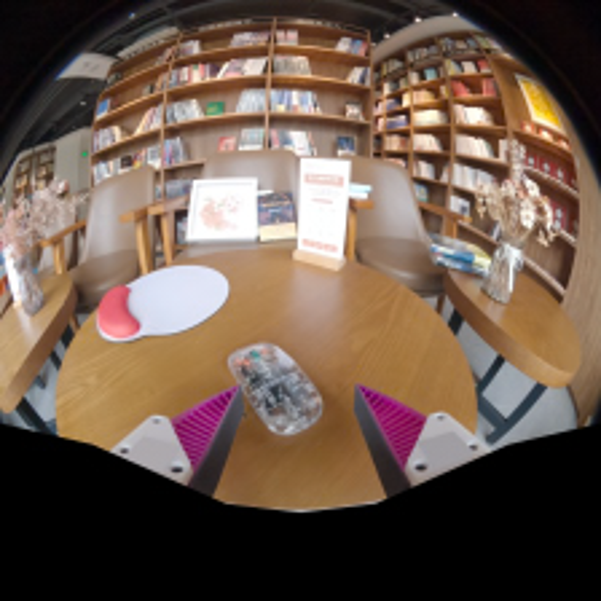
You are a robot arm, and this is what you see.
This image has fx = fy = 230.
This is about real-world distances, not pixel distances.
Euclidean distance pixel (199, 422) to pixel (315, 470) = 11 cm
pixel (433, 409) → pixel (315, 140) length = 228 cm
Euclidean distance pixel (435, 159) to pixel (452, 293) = 287 cm
